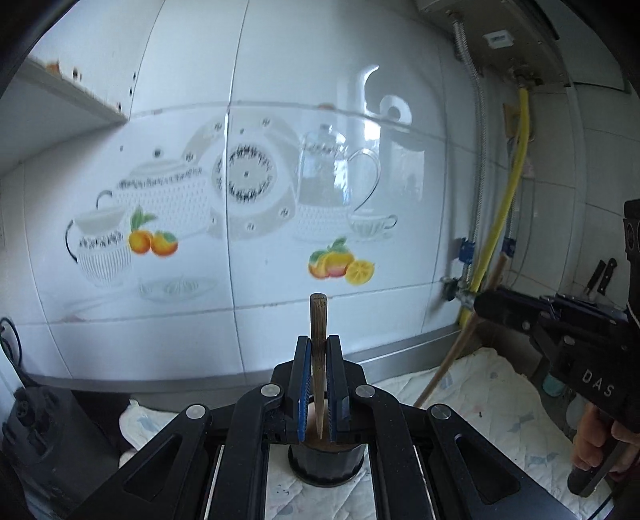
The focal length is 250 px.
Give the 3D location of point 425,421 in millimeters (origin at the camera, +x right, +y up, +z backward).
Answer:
(33, -46, -63)

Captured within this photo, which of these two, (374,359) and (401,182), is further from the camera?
(374,359)

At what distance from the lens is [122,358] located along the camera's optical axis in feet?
0.849

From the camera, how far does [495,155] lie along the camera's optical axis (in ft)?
1.226

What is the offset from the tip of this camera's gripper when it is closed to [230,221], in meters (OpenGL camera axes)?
(-0.102, 0.099, -0.131)

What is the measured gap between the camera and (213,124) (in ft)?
0.704

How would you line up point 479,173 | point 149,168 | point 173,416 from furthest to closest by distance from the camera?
point 479,173, point 173,416, point 149,168

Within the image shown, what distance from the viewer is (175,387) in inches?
11.29

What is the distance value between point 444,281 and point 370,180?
0.796ft

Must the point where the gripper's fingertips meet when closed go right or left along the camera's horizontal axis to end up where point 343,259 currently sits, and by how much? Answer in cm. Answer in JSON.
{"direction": "right", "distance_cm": 3.2}

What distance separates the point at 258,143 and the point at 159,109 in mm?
131

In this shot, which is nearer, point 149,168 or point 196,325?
point 149,168

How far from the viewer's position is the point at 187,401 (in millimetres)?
289

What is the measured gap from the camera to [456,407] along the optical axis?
38.2cm

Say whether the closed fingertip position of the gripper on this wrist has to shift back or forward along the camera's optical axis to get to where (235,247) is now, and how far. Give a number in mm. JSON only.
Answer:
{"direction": "forward", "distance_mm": 144}

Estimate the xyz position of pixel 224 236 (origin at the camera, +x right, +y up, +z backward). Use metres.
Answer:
(-0.110, 0.048, -0.265)

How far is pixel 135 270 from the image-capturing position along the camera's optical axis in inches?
9.25

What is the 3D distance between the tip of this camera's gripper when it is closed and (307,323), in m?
0.218

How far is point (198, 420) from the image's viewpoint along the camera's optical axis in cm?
6.1

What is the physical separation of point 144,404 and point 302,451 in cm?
24.5

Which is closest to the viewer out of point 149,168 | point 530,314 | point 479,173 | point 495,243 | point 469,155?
point 530,314

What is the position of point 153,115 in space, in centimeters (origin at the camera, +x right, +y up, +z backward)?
(-18.7, 18.2, -18.3)

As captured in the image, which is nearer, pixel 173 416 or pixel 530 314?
pixel 530 314

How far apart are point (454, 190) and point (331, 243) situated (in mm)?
246

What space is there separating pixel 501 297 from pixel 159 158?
332 mm

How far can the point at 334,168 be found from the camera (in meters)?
0.283

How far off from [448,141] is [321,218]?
264 mm
